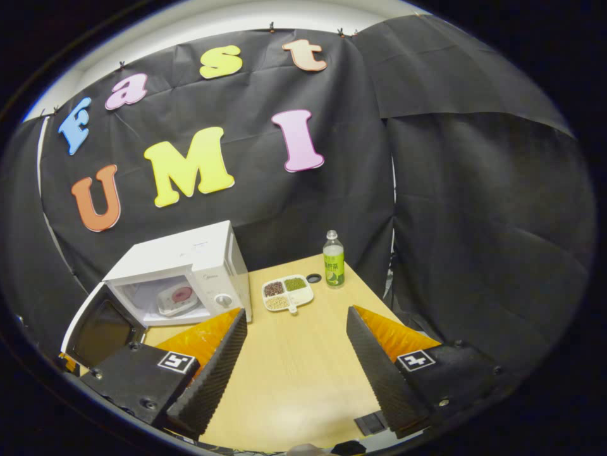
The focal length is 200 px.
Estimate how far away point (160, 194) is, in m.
0.727
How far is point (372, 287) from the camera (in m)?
1.214
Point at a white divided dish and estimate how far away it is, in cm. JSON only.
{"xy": [300, 296], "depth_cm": 61.5}
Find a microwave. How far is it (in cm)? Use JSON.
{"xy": [156, 296], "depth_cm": 59.5}
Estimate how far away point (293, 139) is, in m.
0.745
